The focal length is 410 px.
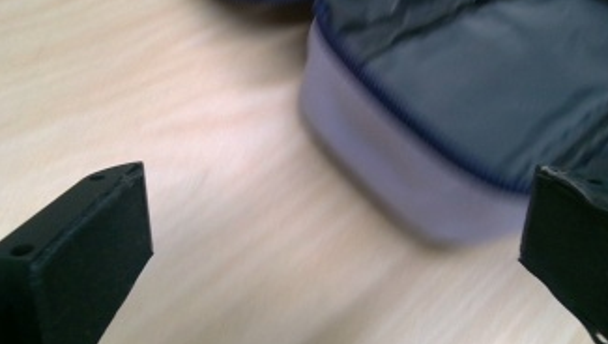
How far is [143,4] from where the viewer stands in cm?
18.4

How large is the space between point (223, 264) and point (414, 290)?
67mm

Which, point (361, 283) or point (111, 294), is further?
point (361, 283)

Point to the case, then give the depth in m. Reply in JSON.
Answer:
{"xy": [502, 75], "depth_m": 0.200}

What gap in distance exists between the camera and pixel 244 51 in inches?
7.14

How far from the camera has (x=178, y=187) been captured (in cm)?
14.6

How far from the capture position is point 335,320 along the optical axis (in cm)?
13.5

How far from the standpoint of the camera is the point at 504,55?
20.8 centimetres

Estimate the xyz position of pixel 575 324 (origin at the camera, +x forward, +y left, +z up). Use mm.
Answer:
(149, -99, -55)

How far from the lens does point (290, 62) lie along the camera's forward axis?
0.183 m

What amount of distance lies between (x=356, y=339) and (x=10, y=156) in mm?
134

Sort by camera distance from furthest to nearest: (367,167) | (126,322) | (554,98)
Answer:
(554,98) → (367,167) → (126,322)

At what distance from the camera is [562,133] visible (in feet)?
0.604

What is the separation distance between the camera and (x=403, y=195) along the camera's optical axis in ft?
0.462

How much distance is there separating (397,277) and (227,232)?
2.45 inches

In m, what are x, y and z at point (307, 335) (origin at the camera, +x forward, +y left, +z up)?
(0.132, -0.001, -0.052)

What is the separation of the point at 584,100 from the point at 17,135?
249 millimetres

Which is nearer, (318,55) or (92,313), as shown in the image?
(92,313)
